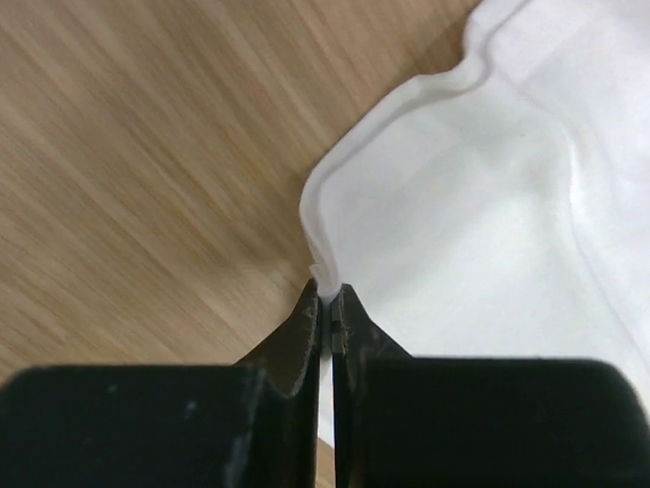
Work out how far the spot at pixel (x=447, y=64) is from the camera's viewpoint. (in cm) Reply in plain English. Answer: From where the picture was taken, the spot at pixel (x=447, y=64) is about 14.9 centimetres away.
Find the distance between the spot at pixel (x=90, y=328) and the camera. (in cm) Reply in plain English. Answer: Relative to the camera, the spot at pixel (x=90, y=328) sits at a depth of 15.5 centimetres.
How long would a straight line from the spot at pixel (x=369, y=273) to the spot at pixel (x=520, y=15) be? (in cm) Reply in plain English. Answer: A string stretched from the spot at pixel (x=369, y=273) to the spot at pixel (x=520, y=15) would measure 10.3 centimetres.
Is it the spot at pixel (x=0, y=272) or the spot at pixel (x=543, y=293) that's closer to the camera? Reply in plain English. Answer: Between the spot at pixel (x=0, y=272) and the spot at pixel (x=543, y=293), the lens is nearest to the spot at pixel (x=0, y=272).
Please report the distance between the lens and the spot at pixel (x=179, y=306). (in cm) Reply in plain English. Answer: The spot at pixel (x=179, y=306) lies at roughly 15.9 centimetres from the camera.
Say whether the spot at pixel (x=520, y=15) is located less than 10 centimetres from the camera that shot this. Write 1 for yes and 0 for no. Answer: 0
